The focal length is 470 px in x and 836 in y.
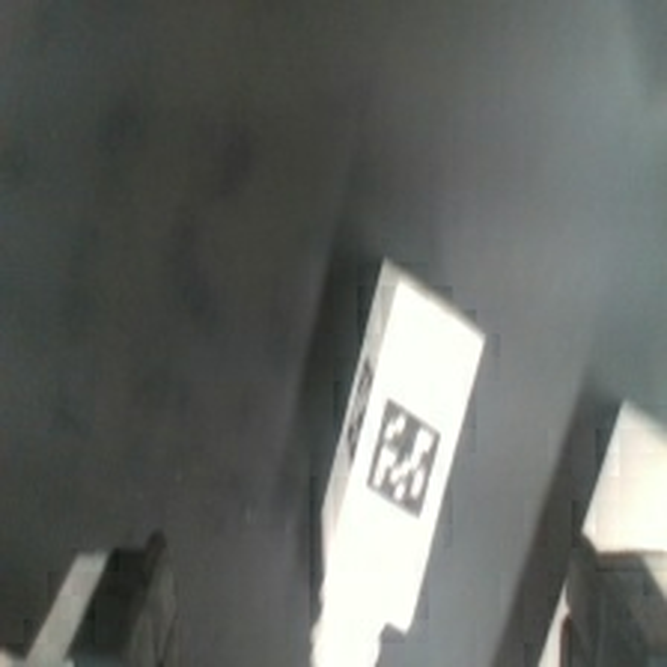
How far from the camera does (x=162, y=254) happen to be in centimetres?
16.9

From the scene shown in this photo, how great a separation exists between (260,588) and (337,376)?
2.21 inches

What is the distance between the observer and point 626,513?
0.194 m

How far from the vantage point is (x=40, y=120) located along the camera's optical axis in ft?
0.530

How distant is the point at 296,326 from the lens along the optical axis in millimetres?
175

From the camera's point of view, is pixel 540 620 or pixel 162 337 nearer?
pixel 162 337

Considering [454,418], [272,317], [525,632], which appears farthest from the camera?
[525,632]

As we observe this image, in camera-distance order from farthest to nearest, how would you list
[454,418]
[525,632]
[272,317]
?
[525,632]
[272,317]
[454,418]

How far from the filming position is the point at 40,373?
17.0 centimetres

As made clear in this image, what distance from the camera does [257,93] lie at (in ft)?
0.545

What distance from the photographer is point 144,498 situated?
6.99 inches

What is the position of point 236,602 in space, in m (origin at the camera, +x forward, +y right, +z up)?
(0.184, -0.040, -0.060)

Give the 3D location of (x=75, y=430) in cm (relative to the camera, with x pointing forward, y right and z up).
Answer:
(17.3, -9.6, -2.1)

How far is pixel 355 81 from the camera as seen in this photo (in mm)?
168

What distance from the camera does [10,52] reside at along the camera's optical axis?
0.520ft

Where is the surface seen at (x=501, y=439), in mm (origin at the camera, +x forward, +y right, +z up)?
(186, 65, -25)

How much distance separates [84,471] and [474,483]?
0.488 feet

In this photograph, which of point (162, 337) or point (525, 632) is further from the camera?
point (525, 632)

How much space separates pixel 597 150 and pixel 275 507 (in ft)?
0.472

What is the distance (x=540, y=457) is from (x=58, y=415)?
0.603 feet

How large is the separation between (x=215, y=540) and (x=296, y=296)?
6.2cm

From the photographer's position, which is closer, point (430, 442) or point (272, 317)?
point (430, 442)

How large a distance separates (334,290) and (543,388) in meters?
0.085
